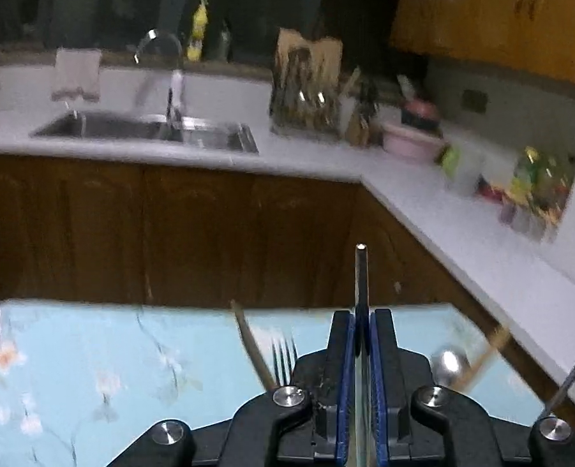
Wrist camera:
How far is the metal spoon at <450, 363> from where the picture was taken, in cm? 32
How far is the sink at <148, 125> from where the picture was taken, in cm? 145
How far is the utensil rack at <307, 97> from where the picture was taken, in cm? 151
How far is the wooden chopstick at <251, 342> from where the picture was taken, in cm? 28
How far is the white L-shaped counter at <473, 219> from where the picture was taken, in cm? 106
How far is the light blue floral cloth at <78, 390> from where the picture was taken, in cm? 41
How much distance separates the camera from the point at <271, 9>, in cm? 163
